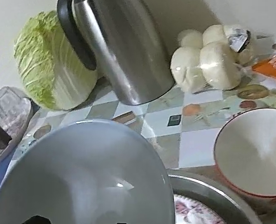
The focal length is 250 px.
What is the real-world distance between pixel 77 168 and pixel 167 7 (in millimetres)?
426

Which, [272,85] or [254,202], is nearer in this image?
[254,202]

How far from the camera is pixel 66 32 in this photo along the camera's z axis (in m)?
0.34

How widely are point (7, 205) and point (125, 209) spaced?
0.247ft

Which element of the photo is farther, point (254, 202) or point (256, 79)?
point (256, 79)

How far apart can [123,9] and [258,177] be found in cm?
31.1

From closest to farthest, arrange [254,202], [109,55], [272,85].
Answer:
1. [254,202]
2. [272,85]
3. [109,55]

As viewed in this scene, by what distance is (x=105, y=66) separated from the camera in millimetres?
442

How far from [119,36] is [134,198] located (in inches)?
12.53

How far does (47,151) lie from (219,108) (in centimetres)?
29.2

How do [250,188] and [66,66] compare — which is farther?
[66,66]

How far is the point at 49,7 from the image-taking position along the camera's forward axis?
20.16 inches

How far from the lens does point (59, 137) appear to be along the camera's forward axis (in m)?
0.14

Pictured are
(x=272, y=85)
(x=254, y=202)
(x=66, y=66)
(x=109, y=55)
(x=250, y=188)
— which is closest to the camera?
(x=254, y=202)

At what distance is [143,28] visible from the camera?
1.325ft

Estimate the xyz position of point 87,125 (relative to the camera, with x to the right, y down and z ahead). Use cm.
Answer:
(-2.7, 0.7, 13.6)

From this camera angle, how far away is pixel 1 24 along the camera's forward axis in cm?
55.0

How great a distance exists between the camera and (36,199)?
0.471ft

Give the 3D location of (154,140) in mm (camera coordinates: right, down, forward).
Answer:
(25, 43, 378)

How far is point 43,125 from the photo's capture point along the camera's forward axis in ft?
1.81

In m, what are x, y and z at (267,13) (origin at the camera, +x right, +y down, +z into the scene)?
(0.254, -0.212, 0.439)

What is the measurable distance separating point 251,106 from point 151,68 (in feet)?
0.59

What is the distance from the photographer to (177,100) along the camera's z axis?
16.94 inches
